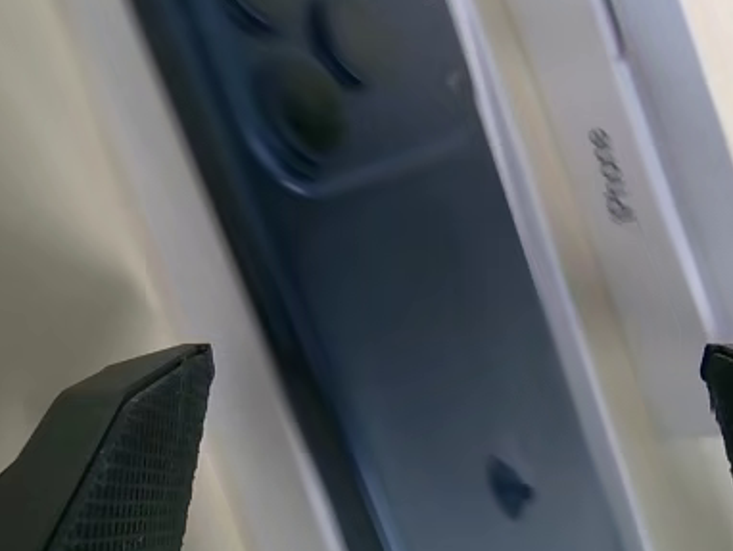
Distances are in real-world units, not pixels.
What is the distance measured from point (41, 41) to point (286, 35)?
1.43 inches

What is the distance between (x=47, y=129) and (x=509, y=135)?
132 millimetres

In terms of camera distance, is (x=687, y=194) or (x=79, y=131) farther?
(x=687, y=194)

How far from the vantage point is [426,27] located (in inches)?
6.21

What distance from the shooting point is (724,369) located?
9.5 centimetres

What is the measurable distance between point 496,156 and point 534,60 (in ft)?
0.252

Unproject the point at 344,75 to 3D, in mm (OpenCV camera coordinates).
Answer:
(-4, -34, 130)

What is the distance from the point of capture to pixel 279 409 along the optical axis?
11.2 cm

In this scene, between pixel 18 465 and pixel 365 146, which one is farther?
pixel 365 146

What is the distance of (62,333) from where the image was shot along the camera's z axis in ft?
0.340

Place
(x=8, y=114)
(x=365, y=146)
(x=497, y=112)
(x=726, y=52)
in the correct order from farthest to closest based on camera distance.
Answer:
(x=726, y=52) > (x=497, y=112) > (x=365, y=146) > (x=8, y=114)

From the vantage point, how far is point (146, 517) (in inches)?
3.09

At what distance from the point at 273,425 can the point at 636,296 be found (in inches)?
6.34

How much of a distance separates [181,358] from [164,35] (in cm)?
4.9

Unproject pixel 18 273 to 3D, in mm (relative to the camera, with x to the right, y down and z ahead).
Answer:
(-46, 0, 101)

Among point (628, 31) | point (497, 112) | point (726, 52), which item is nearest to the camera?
point (497, 112)

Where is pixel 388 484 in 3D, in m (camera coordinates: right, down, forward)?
(0.003, 0.032, 0.116)

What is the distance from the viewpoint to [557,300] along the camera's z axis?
0.185 metres

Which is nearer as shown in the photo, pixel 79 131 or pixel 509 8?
pixel 79 131

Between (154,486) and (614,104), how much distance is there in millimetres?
191

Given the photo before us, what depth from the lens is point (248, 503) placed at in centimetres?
11.7

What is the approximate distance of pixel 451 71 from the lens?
0.533 ft

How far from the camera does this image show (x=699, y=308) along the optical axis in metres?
0.234
